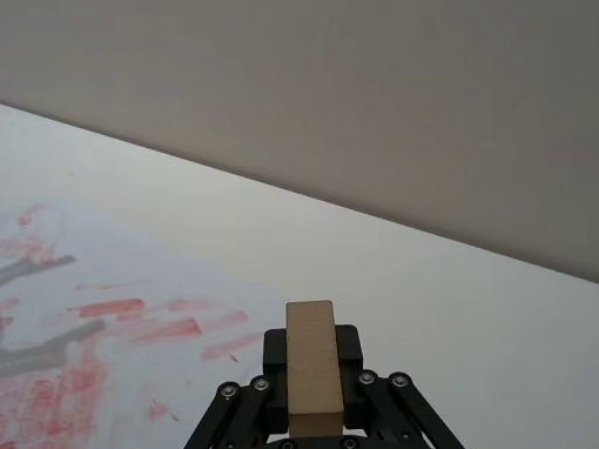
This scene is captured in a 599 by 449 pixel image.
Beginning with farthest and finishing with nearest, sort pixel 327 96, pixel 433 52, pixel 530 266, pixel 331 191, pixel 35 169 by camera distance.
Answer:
1. pixel 35 169
2. pixel 331 191
3. pixel 327 96
4. pixel 530 266
5. pixel 433 52

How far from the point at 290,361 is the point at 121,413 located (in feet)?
0.514

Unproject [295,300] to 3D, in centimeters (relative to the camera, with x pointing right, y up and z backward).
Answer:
(-0.3, -5.6, -34.1)

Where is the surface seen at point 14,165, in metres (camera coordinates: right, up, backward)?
(-0.313, 0.065, -0.503)

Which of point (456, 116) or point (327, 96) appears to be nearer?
point (456, 116)

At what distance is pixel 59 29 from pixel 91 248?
30.3cm

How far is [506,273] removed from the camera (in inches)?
14.34

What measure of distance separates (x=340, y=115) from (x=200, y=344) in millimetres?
228

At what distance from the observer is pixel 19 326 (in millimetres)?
310

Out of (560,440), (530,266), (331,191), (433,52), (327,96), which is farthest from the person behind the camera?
(331,191)

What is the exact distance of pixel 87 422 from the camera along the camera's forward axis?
0.252m

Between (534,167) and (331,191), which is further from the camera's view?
(331,191)

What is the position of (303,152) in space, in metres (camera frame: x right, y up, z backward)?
(0.004, 0.070, -0.447)

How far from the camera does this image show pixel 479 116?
350mm

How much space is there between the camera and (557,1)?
0.290 meters

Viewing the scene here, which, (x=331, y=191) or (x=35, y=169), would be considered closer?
(x=331, y=191)

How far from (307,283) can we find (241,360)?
0.086 m

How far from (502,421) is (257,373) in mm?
145

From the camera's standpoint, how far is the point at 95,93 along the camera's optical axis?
550 millimetres

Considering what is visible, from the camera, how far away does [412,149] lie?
390 mm

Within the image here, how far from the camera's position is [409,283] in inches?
14.05

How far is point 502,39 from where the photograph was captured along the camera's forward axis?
1.037ft

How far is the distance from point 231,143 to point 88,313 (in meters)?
0.232
